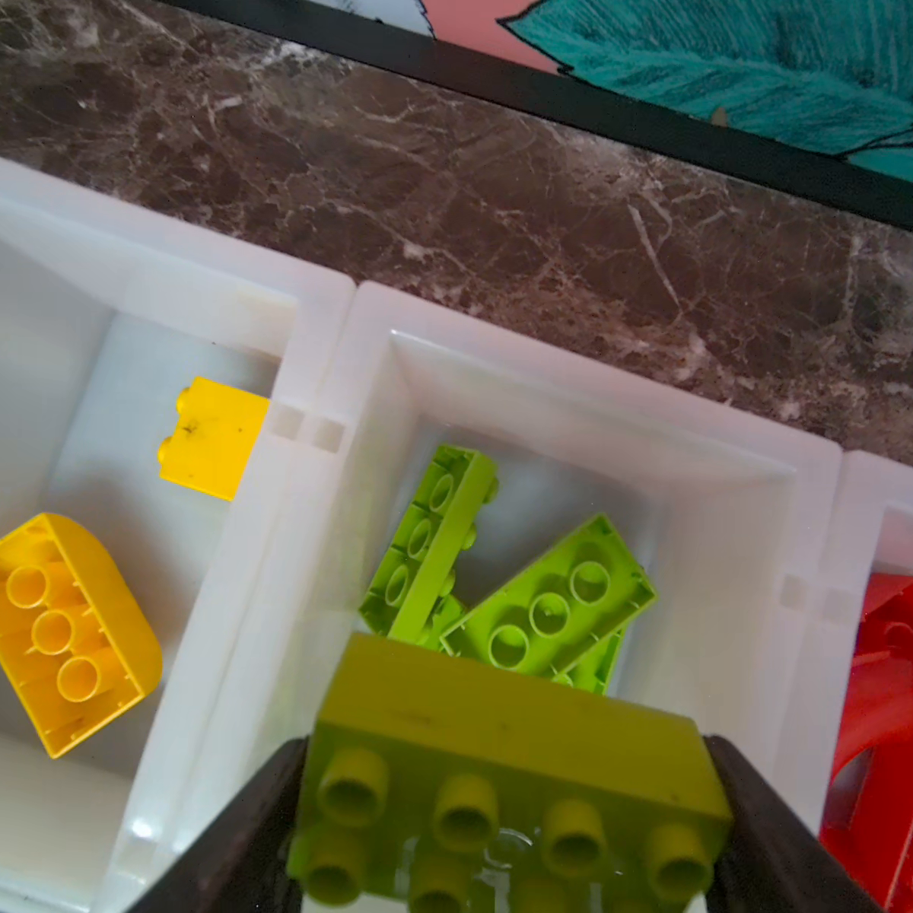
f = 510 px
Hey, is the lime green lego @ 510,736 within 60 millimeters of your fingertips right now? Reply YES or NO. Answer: YES
